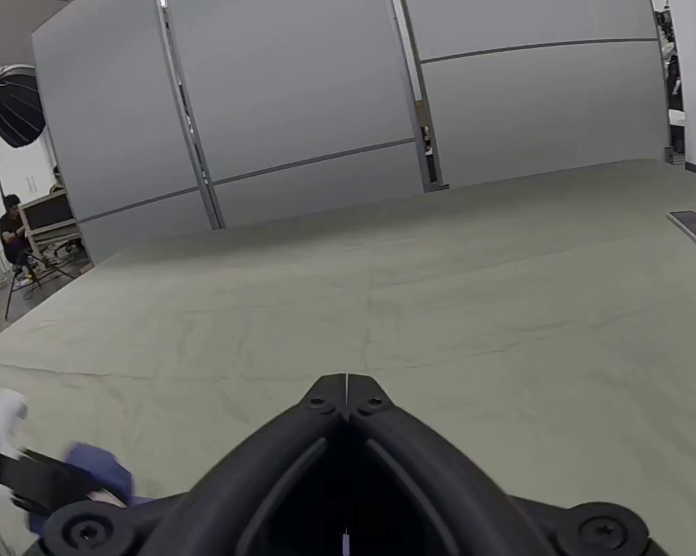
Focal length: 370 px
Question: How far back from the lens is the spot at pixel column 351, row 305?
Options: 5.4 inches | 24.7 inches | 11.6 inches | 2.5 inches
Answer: 24.7 inches

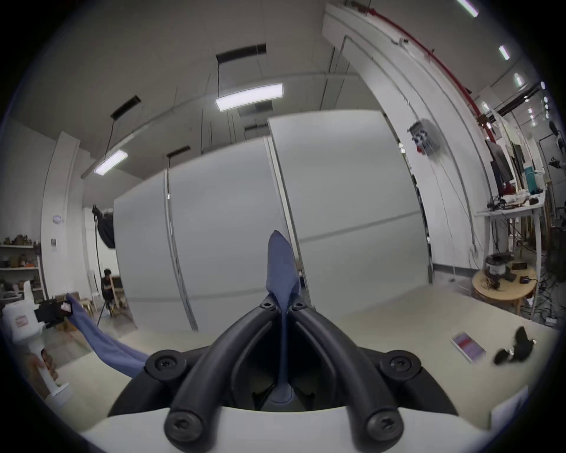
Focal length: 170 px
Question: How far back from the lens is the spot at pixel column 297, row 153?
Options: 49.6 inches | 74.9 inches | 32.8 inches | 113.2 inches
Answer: 49.6 inches

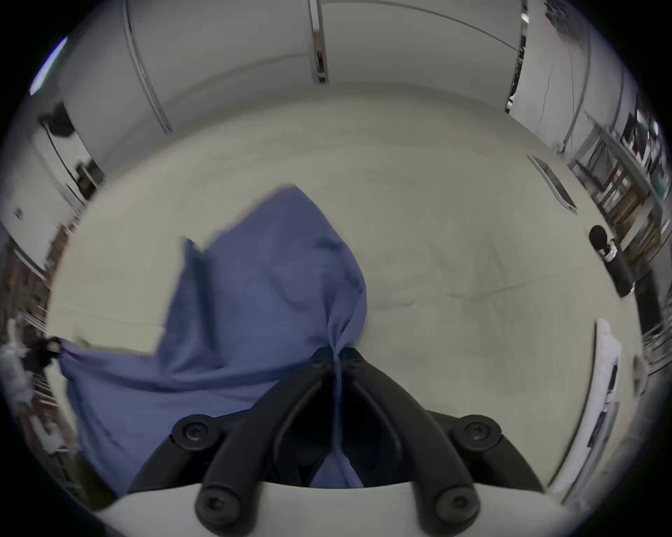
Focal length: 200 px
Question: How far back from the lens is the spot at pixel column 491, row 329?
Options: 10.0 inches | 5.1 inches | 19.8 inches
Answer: 5.1 inches

